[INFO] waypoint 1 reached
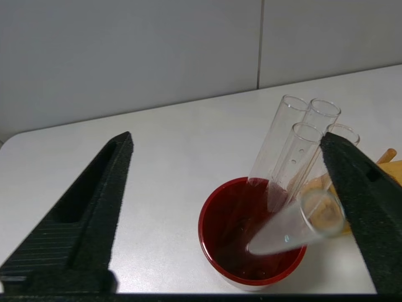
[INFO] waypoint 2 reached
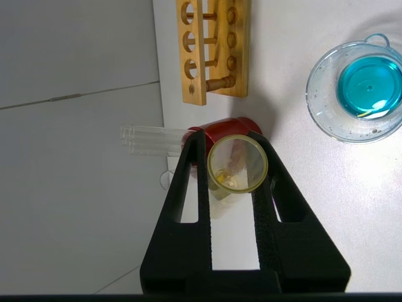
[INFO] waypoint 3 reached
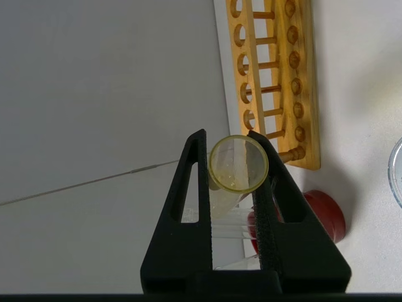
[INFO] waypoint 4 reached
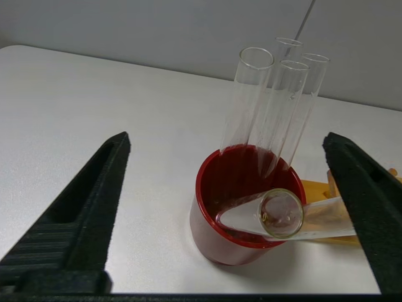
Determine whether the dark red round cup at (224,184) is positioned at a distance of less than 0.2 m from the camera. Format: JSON {"value": false}
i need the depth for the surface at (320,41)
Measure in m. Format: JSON {"value_m": 0.328}
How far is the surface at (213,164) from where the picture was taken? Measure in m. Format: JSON {"value_m": 0.213}
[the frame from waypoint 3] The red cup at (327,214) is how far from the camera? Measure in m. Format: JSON {"value_m": 0.306}
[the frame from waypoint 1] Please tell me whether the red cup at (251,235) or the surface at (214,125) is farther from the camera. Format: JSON {"value": "surface at (214,125)"}
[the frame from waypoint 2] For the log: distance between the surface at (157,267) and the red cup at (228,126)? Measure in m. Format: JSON {"value_m": 0.289}
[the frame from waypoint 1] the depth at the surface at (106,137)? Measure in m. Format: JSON {"value_m": 0.387}
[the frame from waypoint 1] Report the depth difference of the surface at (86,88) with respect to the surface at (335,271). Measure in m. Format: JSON {"value_m": 0.098}
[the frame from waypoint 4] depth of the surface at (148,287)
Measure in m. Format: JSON {"value_m": 0.234}
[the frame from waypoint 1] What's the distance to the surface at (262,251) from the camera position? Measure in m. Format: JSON {"value_m": 0.246}
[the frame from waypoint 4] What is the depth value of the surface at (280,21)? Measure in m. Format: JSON {"value_m": 0.312}
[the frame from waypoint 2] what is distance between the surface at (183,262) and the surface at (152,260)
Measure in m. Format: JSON {"value_m": 0.008}
